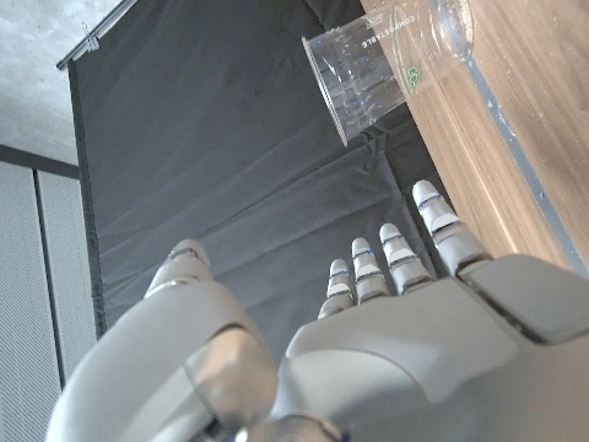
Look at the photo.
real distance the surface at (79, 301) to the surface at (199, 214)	107.3 cm
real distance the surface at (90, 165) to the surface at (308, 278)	75.8 cm
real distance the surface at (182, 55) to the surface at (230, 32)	15.8 cm
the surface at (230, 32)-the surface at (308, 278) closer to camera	the surface at (308, 278)
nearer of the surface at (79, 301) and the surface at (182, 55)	the surface at (182, 55)
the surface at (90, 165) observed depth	88.0 cm
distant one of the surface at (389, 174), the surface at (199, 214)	the surface at (199, 214)
